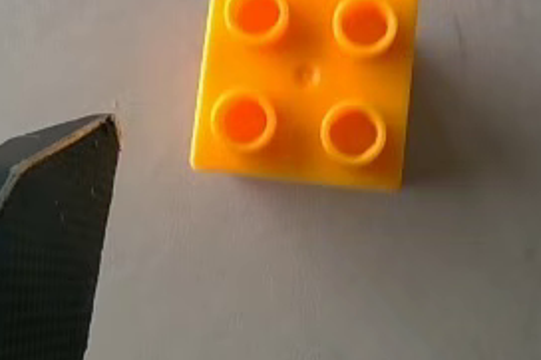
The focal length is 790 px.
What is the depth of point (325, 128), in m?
0.10
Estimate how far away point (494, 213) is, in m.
0.13
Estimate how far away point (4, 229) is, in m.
0.07
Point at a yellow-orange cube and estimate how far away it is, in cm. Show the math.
Location: (307, 50)
Opposite edges: (204, 66), (407, 88)
Size in pixels = √((407 - 204)² + (88 - 66)²) = 204 px
True size ≈ 2.7 cm
Depth = focal length · true size / size in pixels = 790 · 2.7 / 204 = 10.5 cm
